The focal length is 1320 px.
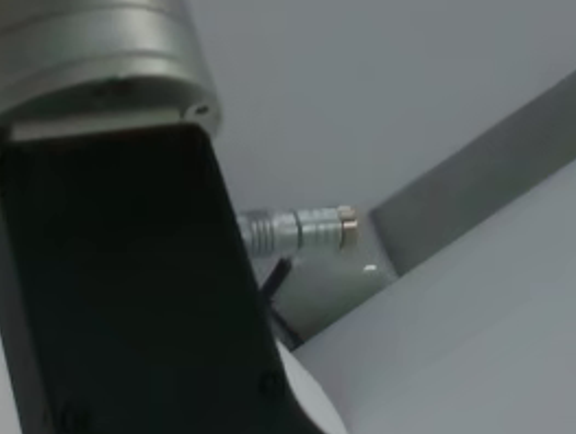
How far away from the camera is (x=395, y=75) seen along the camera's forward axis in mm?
900

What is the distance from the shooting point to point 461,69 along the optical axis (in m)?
0.91

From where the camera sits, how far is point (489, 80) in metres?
0.92

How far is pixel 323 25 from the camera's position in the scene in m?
0.86

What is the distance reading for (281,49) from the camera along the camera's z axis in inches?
34.12

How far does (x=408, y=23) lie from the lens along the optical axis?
0.88 metres

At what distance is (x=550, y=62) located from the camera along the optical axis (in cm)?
92.2

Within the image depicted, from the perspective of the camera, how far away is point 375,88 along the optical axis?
35.52 inches
